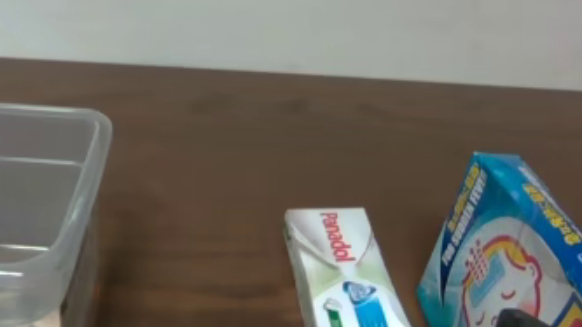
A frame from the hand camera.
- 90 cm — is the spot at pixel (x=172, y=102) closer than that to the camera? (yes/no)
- Yes
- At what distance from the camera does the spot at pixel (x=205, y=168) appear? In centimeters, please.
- 44.5 cm
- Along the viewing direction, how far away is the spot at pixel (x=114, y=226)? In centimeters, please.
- 37.0 cm
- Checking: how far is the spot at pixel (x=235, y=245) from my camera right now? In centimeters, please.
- 37.4 cm
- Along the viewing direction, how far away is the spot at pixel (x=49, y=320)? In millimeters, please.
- 224 mm
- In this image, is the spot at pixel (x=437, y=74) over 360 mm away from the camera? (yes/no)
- Yes
